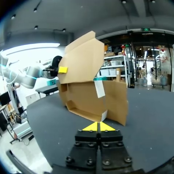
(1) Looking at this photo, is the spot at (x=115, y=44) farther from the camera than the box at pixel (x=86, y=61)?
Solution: Yes.
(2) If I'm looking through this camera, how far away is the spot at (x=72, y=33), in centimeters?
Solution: 324.2 cm.
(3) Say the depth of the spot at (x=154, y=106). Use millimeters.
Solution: 234 mm.
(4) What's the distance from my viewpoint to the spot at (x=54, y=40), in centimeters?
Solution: 282.1 cm.
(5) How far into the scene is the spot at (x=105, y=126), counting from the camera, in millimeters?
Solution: 90 mm.
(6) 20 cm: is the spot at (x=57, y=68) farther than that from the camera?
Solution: Yes.
